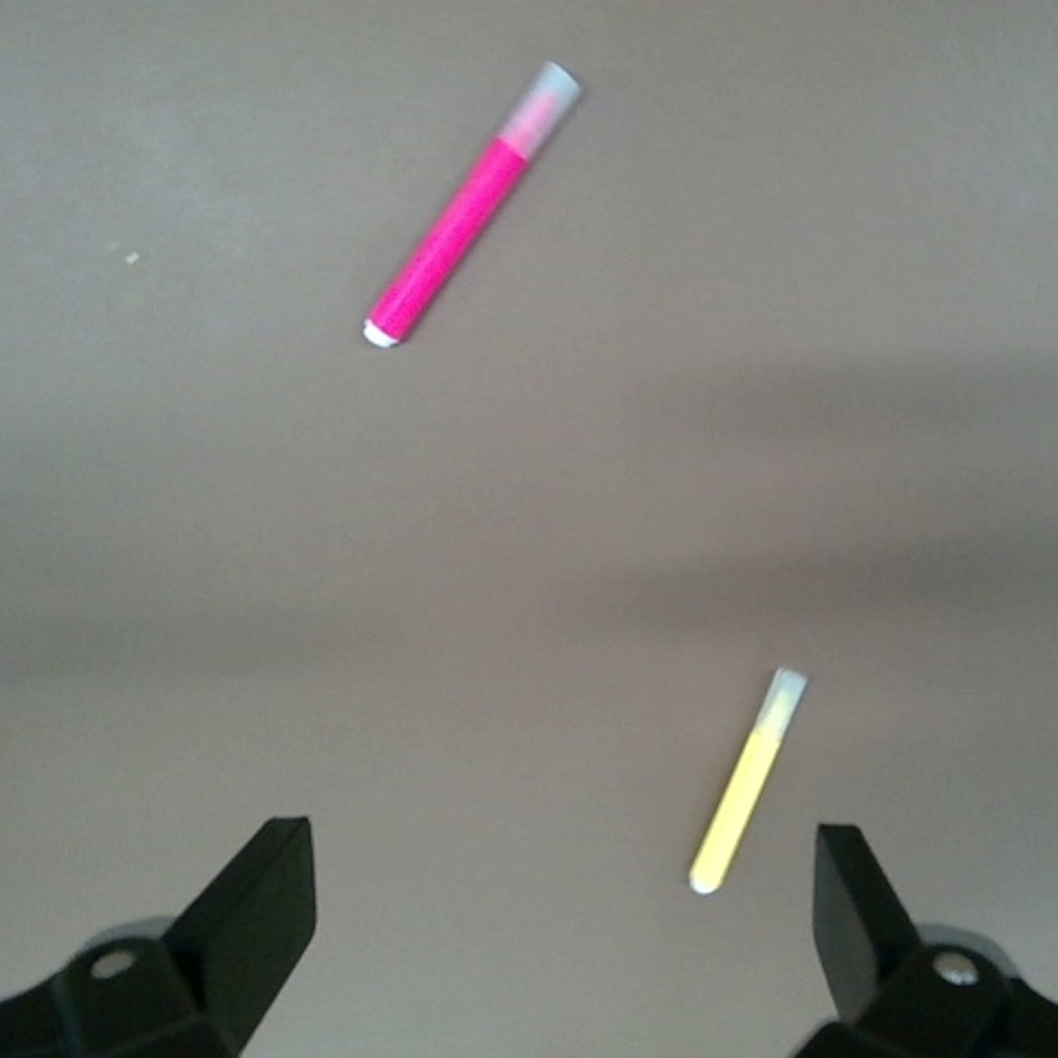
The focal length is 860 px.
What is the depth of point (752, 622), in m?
0.417
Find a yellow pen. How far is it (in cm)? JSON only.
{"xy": [787, 684], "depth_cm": 42.5}
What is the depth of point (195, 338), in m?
0.370
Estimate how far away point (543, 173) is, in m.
0.355
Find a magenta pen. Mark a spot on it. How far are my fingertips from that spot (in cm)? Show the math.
Where the fingertips would meet: pixel (572, 843), depth ≈ 16.4 cm
Magenta pen: pixel (552, 93), depth ≈ 34.3 cm
Ahead = object depth - fingertip depth = 34.3 - 16.4 = 17.9 cm
Right of the fingertips ≈ -2.0 cm
Down from the fingertips ≈ -23.7 cm
Straight-line distance = √(ahead² + right² + down²) = √(17.9² + (-2.0)² + (-23.7)²) = 29.8 cm
